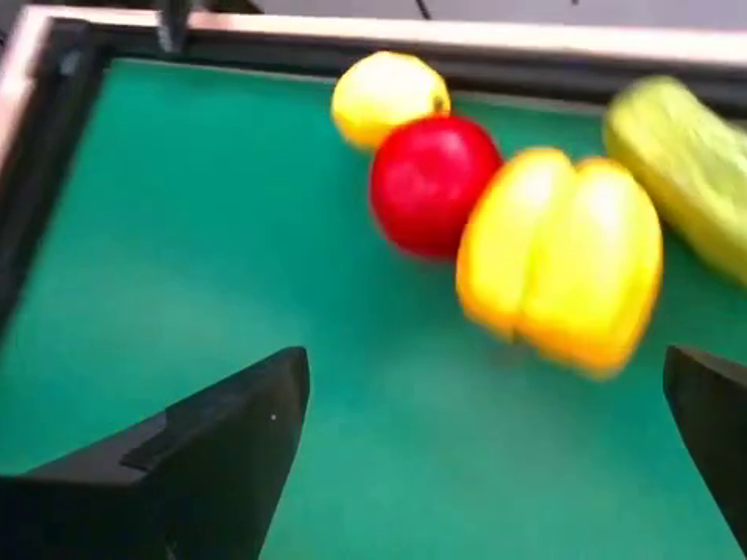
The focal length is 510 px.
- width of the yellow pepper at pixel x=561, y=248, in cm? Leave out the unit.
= 7.6
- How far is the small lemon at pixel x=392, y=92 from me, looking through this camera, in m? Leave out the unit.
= 0.254
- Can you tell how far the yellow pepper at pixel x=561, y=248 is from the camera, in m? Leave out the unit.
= 0.180
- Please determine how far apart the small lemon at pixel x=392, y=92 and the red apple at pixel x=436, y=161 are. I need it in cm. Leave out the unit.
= 5.8
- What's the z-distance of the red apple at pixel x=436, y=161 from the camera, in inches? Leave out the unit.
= 8.8
